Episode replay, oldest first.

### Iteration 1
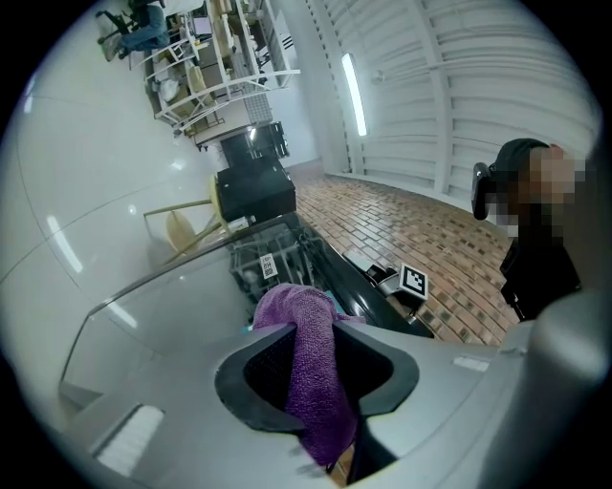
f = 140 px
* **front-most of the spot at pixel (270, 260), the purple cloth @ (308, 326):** The purple cloth @ (308, 326)

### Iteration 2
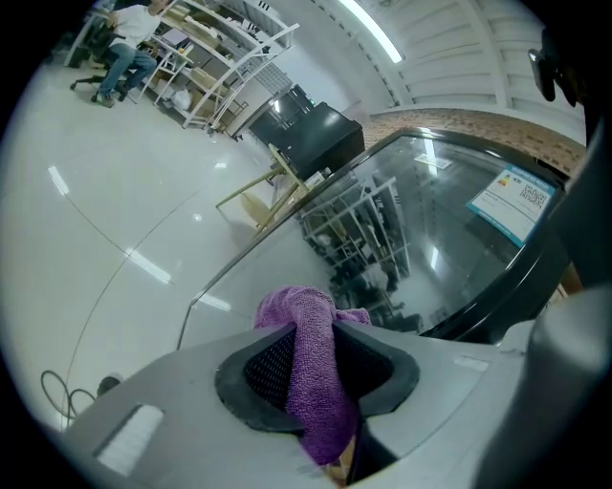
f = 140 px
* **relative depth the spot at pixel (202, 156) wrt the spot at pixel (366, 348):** 130 centimeters
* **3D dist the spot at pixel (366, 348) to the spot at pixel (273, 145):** 117 centimeters
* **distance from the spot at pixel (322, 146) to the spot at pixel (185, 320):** 115 centimeters
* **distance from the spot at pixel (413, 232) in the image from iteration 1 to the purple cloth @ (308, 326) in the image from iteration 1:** 101 centimeters
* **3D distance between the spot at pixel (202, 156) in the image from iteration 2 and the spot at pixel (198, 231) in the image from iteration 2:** 125 centimeters
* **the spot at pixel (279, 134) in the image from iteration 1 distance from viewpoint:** 335 centimeters
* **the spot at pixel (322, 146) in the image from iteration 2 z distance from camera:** 75 centimeters
